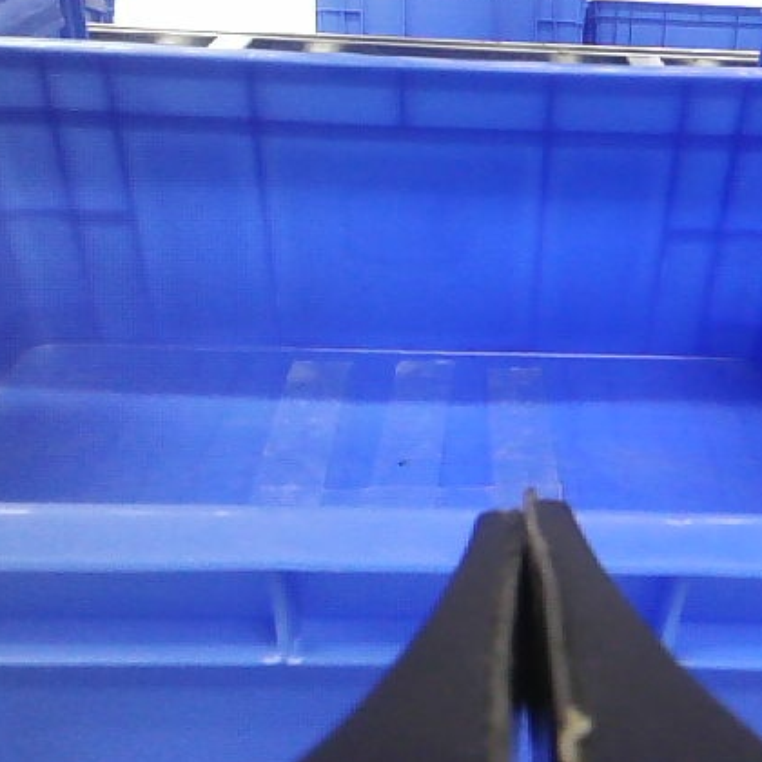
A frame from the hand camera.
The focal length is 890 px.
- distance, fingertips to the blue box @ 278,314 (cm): 38.4
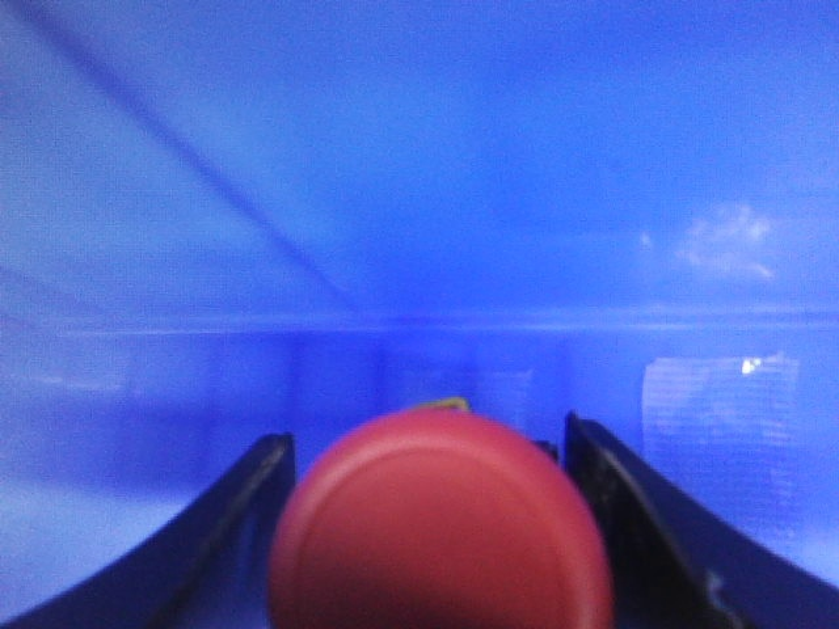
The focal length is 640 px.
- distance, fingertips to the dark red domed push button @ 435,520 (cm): 4.4
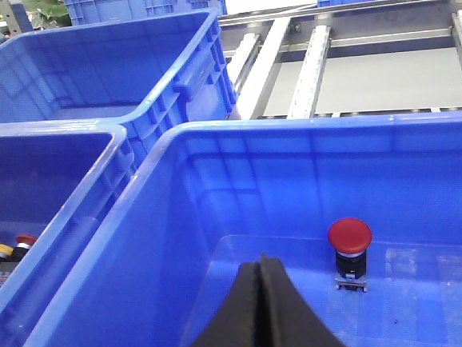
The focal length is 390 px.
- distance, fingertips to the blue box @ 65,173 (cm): 43.3
